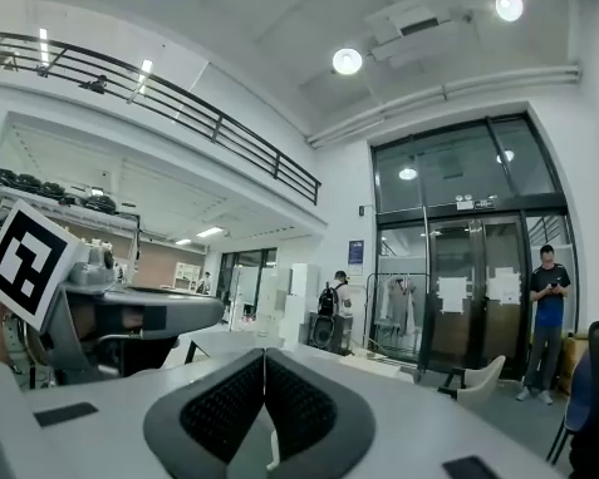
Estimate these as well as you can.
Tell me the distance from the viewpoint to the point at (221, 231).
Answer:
The camera is 4.1 m from the point at (221, 231).
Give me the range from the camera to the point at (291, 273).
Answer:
Maybe 3.9 m.
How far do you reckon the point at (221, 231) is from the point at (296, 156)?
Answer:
The distance is about 2.4 m.
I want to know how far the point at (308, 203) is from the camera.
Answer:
Roughly 3.6 m from the viewpoint.
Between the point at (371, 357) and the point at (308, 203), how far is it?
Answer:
Close to 2.8 m.
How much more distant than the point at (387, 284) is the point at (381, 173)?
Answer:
The point at (381, 173) is 1.2 m farther back.
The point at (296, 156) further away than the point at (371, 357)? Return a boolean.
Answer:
true
